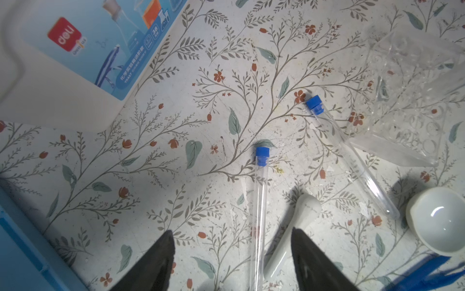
Sideways, where's the blue lid at <313, 101> compared to the fingertips? Reply in plain English.

0.100 m to the right.

you're the gripper. is the small white dish at <425, 210> less than 0.1 m from your fingertips?

No.

For this frame, decide whether the end effector is aligned with the white pestle at <307, 211> to within 0.04 m.

No.

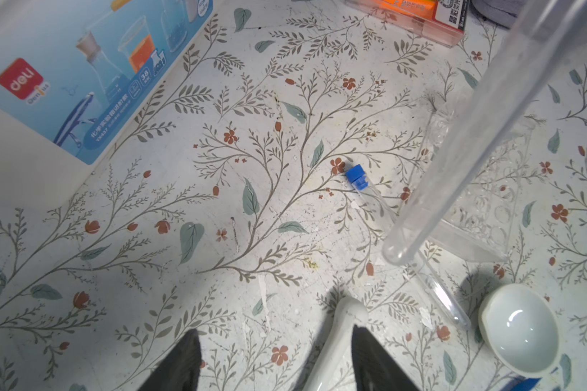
Sideways, where's the white pestle at <351, 310> compared to the fingertips? Reply in plain English.

0.059 m to the right.

you're the gripper. is the blue lid at <356, 174> less than 0.083 m from your fingertips?

No.

